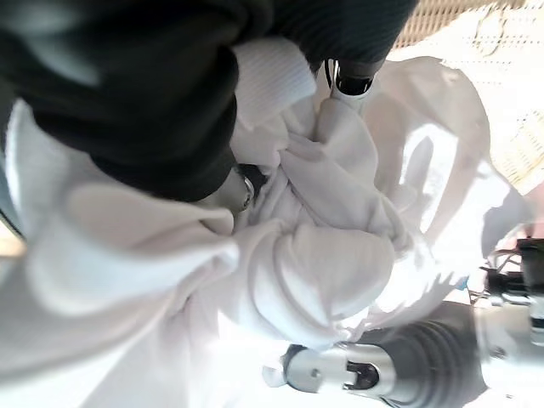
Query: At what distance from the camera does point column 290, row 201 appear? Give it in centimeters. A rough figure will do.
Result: around 11 cm
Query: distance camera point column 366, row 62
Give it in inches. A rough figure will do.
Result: around 4 in
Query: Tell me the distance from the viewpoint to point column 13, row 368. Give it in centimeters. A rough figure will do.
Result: around 7 cm
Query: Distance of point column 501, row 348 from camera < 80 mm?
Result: no
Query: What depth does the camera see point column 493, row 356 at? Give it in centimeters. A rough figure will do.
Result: around 20 cm
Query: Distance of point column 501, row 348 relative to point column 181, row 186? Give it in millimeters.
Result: around 250 mm
